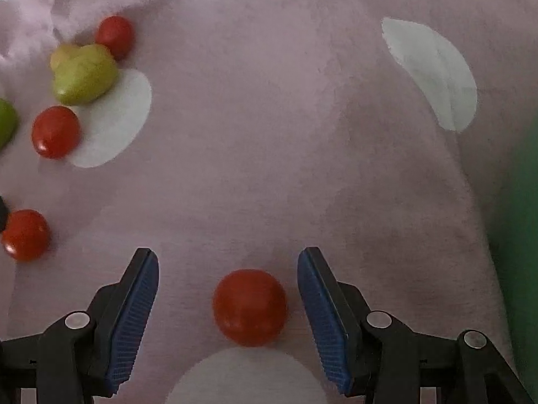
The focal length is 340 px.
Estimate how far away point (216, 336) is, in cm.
12.7
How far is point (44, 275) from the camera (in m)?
0.159
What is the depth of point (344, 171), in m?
0.138
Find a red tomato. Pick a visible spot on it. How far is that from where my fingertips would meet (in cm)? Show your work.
Where the fingertips would meet: at (233, 260), depth ≈ 12.9 cm
Red tomato: at (250, 306), depth ≈ 11.1 cm
Forward = object depth - fingertip depth = 11.1 - 12.9 = -1.8 cm
Right of the fingertips ≈ 0.6 cm
Down from the fingertips ≈ 1.2 cm
Total distance = √(forward² + right² + down²) = √((-1.8)² + 0.6² + 1.2²) = 2.2 cm
